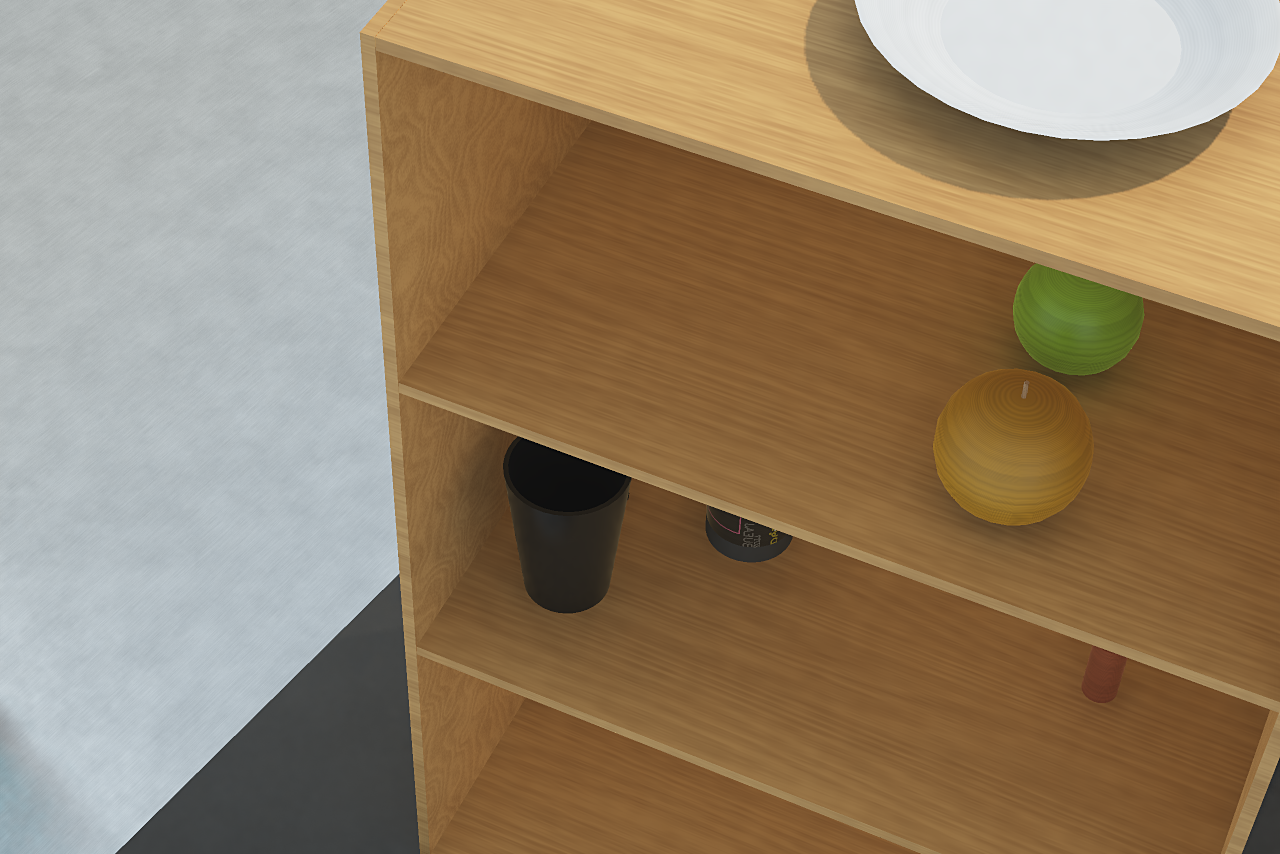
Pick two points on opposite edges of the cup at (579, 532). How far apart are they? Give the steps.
True size ≈ 6.5 cm
Edges: (512, 519), (618, 540)
Apparent size = √((618 - 512)² + (540 - 519)²) = 108 px
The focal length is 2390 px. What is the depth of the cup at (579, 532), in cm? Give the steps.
Depth = focal length × true size / apparent size = 2390 × 6.5 / 108 = 143.8 cm
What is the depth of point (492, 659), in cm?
143.4
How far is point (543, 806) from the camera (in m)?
1.64
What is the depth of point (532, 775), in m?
1.66
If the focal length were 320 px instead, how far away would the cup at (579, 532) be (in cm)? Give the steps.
Depth = focal length × true size / apparent size = 320 × 6.5 / 108 = 19.3 cm
